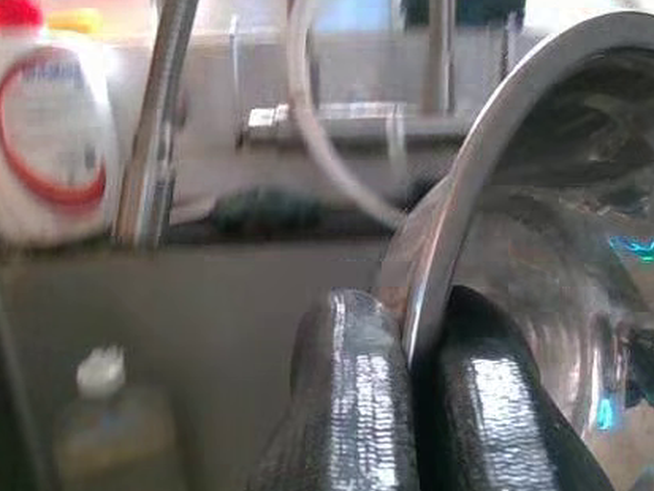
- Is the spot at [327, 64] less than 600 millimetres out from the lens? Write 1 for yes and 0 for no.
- 1
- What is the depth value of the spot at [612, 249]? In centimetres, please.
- 17.2 centimetres
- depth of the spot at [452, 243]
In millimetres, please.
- 84 millimetres
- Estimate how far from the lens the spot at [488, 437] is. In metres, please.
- 0.063 metres
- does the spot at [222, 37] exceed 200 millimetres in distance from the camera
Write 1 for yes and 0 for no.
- 1
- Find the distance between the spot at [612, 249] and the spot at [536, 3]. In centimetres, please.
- 35.2 centimetres
